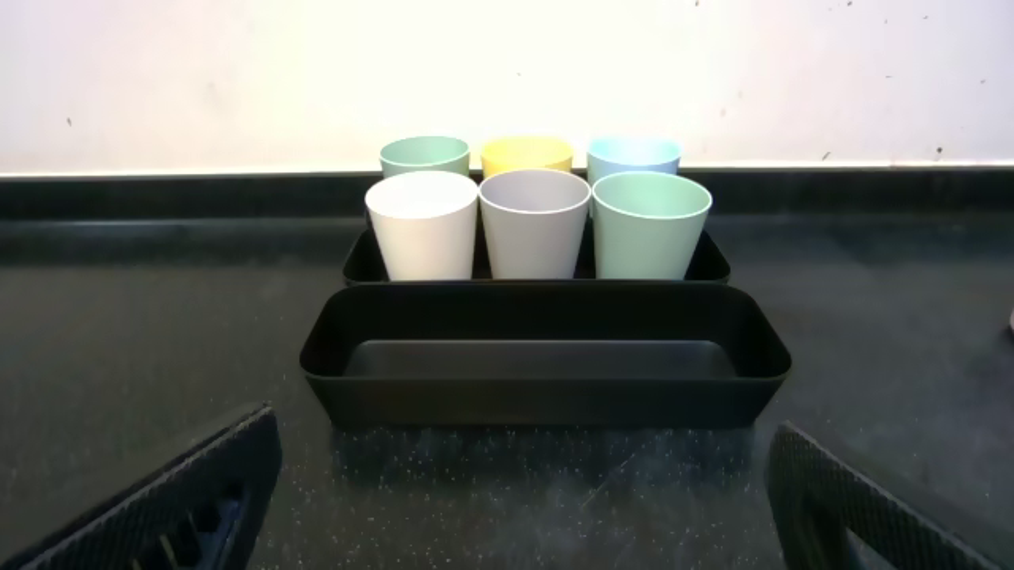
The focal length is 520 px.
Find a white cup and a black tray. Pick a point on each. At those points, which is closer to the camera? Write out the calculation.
White cup: pixel (420, 203), depth ≈ 37.7 cm
Black tray: pixel (593, 353), depth ≈ 34.0 cm
Depths: 34.0 < 37.7
Answer: black tray
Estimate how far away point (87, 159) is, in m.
0.502
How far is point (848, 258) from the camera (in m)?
0.434
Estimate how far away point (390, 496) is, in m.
0.257
